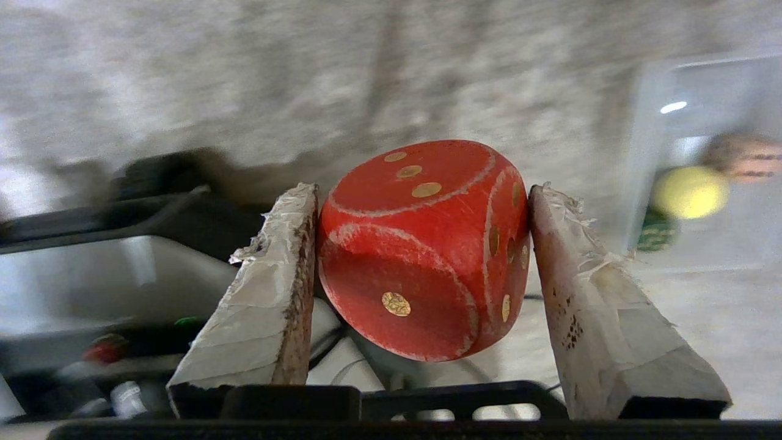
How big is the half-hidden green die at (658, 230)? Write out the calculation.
Real size: about 5.2 cm
Opposite edges: (653, 251), (663, 214)
Size in pixels = sqrt((663 - 653)^2 + (251 - 214)^2) = 38 px
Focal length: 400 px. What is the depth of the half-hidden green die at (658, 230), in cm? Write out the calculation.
Depth = focal length * real size / size in pixels = 400 * 5.2 / 38 = 54.7 cm
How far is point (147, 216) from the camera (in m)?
0.349
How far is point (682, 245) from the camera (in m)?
0.553
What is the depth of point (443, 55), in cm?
47.0
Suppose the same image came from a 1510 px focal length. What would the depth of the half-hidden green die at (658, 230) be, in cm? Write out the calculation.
Depth = focal length * real size / size in pixels = 1510 * 5.2 / 38 = 206.6 cm
